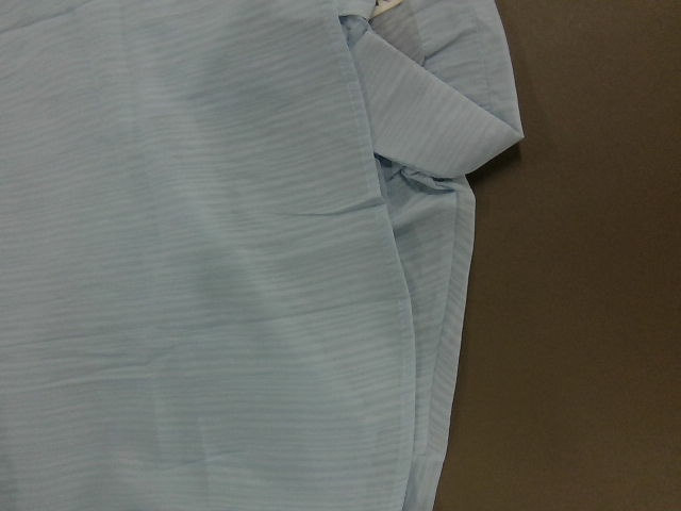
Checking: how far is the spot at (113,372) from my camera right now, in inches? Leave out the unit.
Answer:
13.1
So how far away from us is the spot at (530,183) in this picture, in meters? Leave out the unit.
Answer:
0.257
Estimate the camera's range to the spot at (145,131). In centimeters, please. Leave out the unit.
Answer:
32.8
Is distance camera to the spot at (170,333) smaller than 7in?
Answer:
No
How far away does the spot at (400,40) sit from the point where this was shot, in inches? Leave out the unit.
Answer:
10.9
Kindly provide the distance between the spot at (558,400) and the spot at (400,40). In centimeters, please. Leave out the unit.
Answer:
21.1
